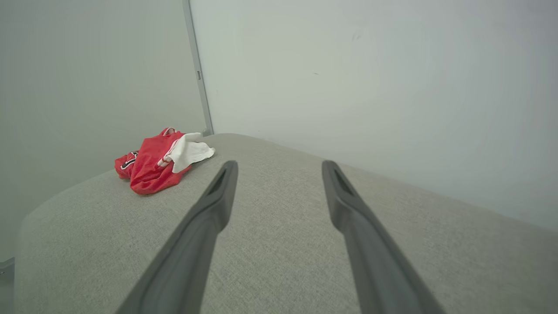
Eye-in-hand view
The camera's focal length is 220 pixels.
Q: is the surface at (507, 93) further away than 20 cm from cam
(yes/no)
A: yes
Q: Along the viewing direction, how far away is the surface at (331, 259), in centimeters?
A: 23.5 cm
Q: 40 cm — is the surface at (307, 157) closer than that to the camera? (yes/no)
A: no
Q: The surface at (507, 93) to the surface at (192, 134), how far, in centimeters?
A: 63.9 cm
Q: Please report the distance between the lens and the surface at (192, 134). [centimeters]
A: 49.5 cm
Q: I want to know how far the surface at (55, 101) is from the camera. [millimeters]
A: 638 mm
